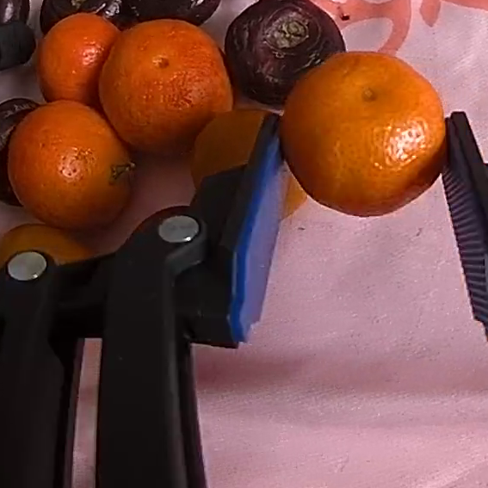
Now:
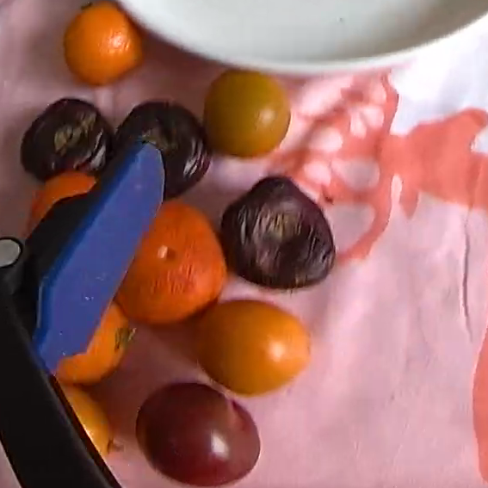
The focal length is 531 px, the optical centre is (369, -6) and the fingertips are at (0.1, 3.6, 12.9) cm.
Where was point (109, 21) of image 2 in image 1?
out of view
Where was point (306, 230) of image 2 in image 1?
[314, 34]
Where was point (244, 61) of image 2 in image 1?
out of view
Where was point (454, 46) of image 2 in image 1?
out of view
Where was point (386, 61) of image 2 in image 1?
out of view
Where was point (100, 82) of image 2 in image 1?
out of view
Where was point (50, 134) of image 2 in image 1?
out of view
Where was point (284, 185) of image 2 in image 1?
out of view
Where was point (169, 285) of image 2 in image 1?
[161, 95]
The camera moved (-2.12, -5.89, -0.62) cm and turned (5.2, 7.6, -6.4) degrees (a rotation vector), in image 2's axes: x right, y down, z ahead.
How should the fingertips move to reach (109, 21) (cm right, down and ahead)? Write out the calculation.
In image 1: out of view, so can't triangulate
Estimated depth ≈ 21.7 cm
Right of the camera ≈ -11.6 cm
Down from the camera ≈ 1.2 cm
Offset = (right, down, depth) − fingertips = (-11.6, 1.2, 21.7) − (0.1, 3.6, 12.9) = (-11.7, -2.4, 8.8) cm
Would the fingertips close on that exact spot? no
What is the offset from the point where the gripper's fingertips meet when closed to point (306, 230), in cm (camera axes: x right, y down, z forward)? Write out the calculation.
In image 1: (314, 34)
Lens distortion: too large to triangulate
Estimated depth ≈ 17.7 cm
Right of the camera ≈ -2.2 cm
Down from the camera ≈ 8.5 cm
Offset = (right, down, depth) − fingertips = (-2.2, 8.5, 17.7) − (0.1, 3.6, 12.9) = (-2.3, 4.9, 4.8) cm
Would the fingertips close on that exact spot? no
